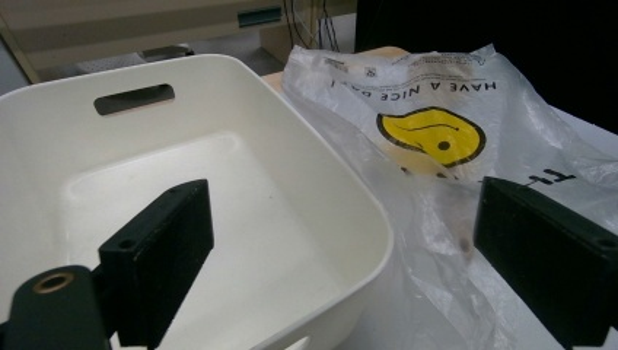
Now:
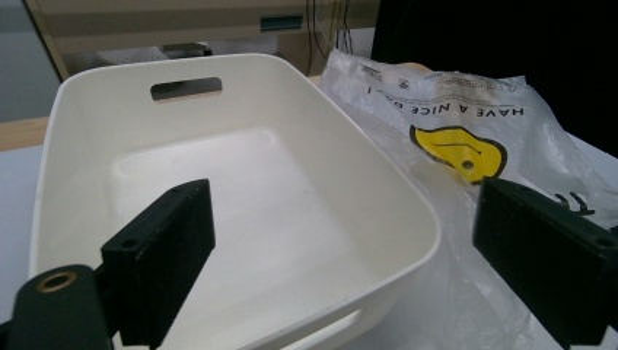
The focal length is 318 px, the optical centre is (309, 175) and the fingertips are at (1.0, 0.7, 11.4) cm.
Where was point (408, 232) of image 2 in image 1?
[366, 238]
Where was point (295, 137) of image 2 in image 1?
[257, 140]
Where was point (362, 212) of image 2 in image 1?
[323, 216]
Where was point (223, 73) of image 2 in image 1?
[173, 79]
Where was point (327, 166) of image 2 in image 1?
[288, 170]
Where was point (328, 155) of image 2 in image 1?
[287, 158]
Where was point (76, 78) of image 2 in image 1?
[6, 97]
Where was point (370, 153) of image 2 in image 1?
[322, 155]
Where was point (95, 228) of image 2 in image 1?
[42, 260]
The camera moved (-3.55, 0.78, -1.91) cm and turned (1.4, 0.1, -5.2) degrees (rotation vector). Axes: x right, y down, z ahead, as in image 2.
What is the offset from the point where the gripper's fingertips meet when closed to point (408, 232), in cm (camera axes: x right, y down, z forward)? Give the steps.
Match in image 1: (366, 238)
Lens distortion: small
Without the rotation = (366, 238) rotated by (-1.4, -0.1, 5.2) degrees = (359, 251)
Parallax in x = 359 - 408 = -49 px
Pixels from centre = 359 - 309 = 50 px
Depth = (focal length * move right - pixels from centre * move ahead) / parallax = (318 * (-3.55) - 50 * (-1.91)) / (-49) = (-1128.9 - (-95.5)) / (-49) = -1033.4 / (-49) = 21.1 cm
Right of the camera = (x - centre x) * depth / focal length = (408 - 309) * 21.1 / 318 = 6.6 cm
Down from the camera = (y - centre y) * depth / focal length = (232 - 175) * 21.1 / 318 = 3.8 cm
From the fingertips = (right, down, depth) - fingertips = (6.6, 3.8, 21.1) - (1.0, 0.7, 11.4) = (5.6, 3.1, 9.7) cm
If I closed now, would that point be between the fingertips? no
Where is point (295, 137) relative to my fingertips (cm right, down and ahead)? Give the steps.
Match in image 1: (257, 140)
Lens distortion: small
Without the rotation = (257, 140) rotated by (-1.4, -0.1, 5.2) degrees = (260, 143)
Parallax in x = 260 - 295 = -35 px
Pixels from centre = 260 - 309 = -49 px
Depth = (focal length * move right - pixels from centre * move ahead) / parallax = (318 * (-3.55) - (-49) * (-1.91)) / (-35) = (-1128.9 - 93.59) / (-35) = -1222.49 / (-35) = 34.9 cm
Right of the camera = (x - centre x) * depth / focal length = (295 - 309) * 34.9 / 318 = -1.5 cm
Down from the camera = (y - centre y) * depth / focal length = (137 - 175) * 34.9 / 318 = -4.2 cm
From the fingertips = (right, down, depth) - fingertips = (-1.5, -4.2, 34.9) - (1.0, 0.7, 11.4) = (-2.5, -4.9, 23.5) cm
If I closed now, would that point be between the fingertips? no
